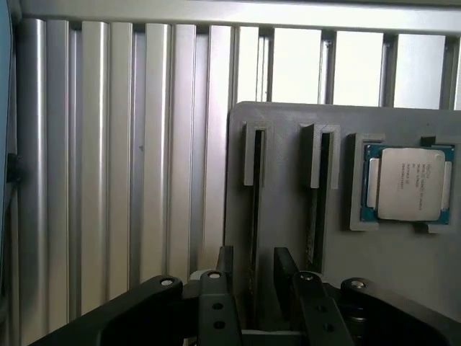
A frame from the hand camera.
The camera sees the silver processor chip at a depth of 6 in.
